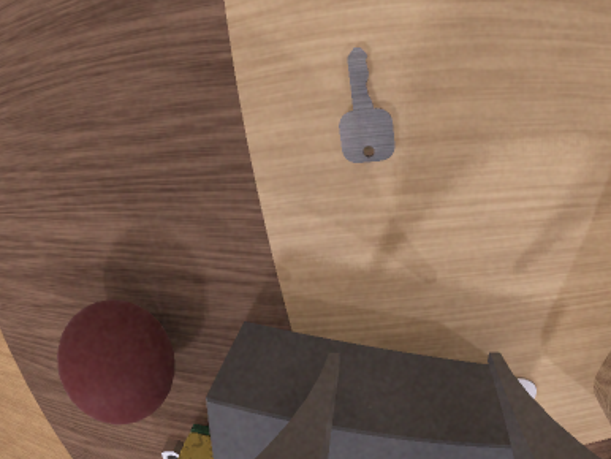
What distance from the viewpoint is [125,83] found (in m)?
0.141

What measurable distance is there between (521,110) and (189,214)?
0.434 ft

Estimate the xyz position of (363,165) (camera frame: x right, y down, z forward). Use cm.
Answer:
(2.0, -2.3, 13.7)

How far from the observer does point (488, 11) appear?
0.356 feet

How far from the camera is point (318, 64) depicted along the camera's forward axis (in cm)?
12.7

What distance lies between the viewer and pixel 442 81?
121mm

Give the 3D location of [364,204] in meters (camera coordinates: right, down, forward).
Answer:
(0.021, -0.009, 0.142)

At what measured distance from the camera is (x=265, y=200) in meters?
0.148

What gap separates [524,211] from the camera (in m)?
0.130

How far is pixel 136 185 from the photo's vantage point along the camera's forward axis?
0.157m

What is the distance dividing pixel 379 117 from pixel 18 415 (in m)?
2.628

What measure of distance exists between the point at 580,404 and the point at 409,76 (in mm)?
186

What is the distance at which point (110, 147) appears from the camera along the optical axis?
15.3 centimetres
